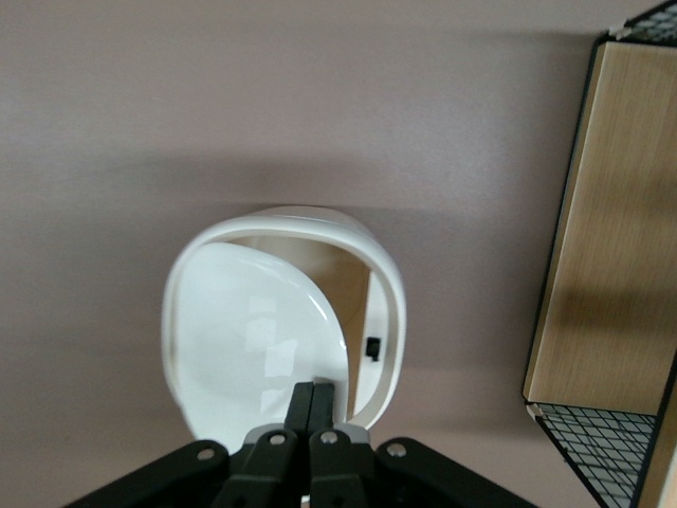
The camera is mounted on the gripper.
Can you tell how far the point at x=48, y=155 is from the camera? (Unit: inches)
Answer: Approximately 13.2 inches.
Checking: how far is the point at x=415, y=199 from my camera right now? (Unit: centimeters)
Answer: About 33.5 centimeters.
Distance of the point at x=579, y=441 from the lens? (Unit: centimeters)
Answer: Its depth is about 31.2 centimeters.
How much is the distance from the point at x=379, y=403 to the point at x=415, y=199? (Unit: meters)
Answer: Straight line: 0.172 meters.
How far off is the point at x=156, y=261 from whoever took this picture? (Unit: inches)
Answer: Close to 13.8 inches.
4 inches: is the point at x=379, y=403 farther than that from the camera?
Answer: yes
